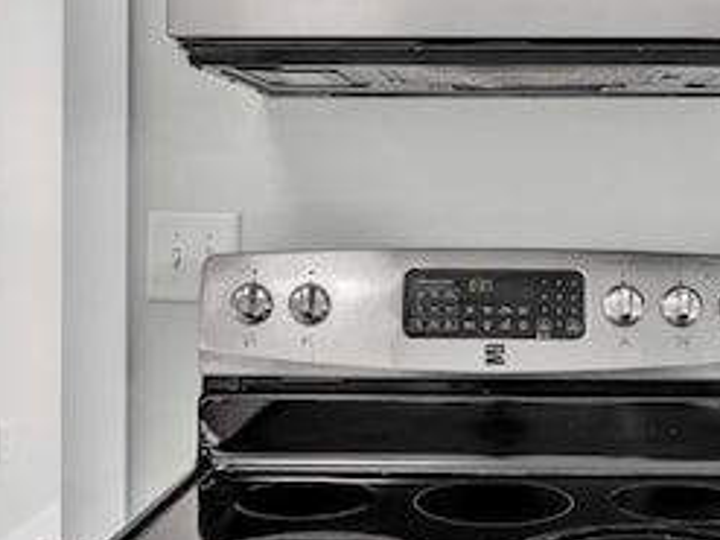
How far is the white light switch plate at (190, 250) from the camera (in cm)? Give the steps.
Edge pixels: (145, 248), (240, 248)
Physical size ≈ 12.8 cm
Size in the image = 240 - 145 = 95 px
Focal length ≈ 1210 px
Distance from the camera = focal length * physical size / size in the image = 1210 * 12.8 / 95 = 163.0 cm
